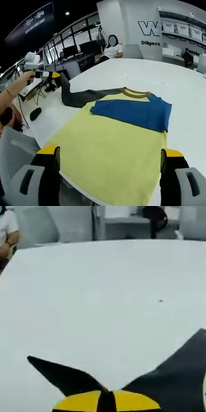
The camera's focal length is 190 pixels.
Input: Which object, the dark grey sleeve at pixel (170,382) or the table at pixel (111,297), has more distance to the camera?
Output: That's the table.
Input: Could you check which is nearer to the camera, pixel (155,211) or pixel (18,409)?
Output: Pretty sure it's pixel (18,409).
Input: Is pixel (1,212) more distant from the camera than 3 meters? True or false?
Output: false
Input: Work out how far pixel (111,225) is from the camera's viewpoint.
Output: Estimated at 2.222 meters.
